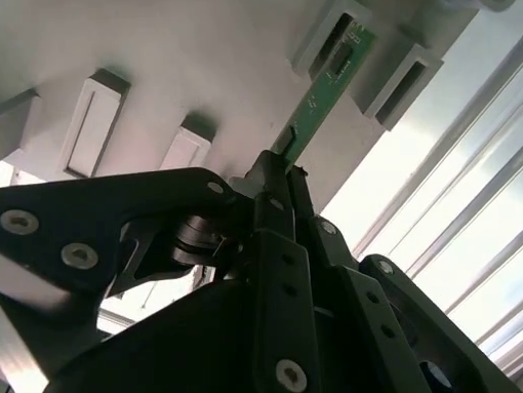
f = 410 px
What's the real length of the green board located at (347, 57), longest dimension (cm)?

5.4

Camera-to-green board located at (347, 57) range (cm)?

14.9

